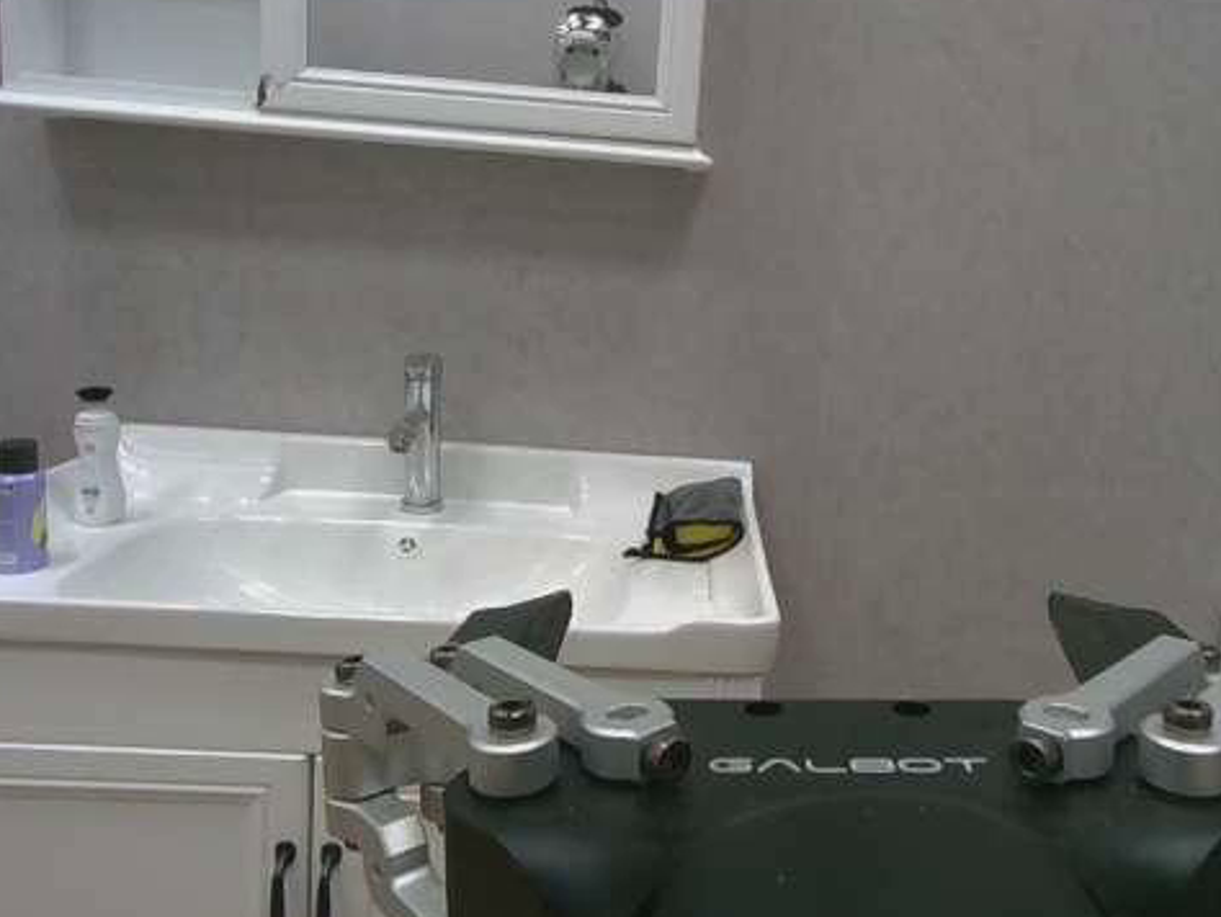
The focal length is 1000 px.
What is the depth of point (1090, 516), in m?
1.343
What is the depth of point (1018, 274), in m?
1.284
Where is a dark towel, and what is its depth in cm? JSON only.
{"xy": [701, 521], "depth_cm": 111.3}
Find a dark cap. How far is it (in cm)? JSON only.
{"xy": [96, 395], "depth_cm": 104.1}
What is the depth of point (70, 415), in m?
1.223
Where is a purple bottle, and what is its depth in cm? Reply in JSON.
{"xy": [16, 506], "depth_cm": 90.6}
